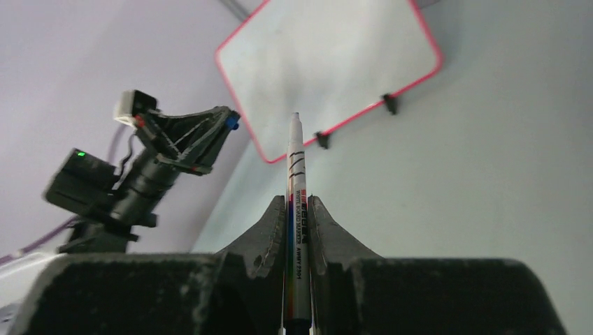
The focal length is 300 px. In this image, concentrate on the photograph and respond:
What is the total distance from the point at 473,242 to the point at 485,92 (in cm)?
22.2

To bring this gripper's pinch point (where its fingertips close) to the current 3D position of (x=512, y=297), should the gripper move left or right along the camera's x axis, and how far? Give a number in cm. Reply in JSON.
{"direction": "right", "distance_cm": 2.3}

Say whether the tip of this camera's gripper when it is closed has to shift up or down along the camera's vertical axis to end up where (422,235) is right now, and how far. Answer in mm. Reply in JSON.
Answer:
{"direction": "down", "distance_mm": 68}

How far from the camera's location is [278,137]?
66.4 cm

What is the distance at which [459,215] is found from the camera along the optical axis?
360mm

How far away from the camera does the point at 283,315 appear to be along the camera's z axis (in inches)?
3.71

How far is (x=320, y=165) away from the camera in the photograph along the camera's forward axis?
598mm

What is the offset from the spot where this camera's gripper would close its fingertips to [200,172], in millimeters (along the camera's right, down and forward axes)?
(-126, -13, 237)

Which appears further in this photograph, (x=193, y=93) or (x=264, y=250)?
(x=193, y=93)

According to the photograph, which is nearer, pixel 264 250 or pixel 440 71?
pixel 264 250

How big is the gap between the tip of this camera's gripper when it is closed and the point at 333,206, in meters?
0.37

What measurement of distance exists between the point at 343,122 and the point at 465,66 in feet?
0.72

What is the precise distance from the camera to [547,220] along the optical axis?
11.69 inches

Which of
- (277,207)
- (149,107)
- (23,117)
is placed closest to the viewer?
(277,207)

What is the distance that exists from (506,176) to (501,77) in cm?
16.1

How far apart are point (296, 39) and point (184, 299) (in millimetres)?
612

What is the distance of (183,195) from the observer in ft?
2.77

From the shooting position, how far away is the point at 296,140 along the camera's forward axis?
0.564ft

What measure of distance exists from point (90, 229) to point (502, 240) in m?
0.49

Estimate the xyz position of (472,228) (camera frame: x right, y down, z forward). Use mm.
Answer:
(199, 69, 342)

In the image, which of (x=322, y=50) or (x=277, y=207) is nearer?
(x=277, y=207)

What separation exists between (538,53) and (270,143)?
485 mm

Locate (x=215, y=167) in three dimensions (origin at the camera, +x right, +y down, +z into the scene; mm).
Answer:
(-252, -5, 903)

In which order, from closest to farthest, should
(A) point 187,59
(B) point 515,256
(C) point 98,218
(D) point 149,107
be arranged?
(B) point 515,256, (C) point 98,218, (D) point 149,107, (A) point 187,59

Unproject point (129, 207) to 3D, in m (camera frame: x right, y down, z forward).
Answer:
(-0.220, 0.050, 0.387)

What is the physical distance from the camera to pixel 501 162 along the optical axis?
0.36m

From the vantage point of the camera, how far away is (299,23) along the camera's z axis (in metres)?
0.57
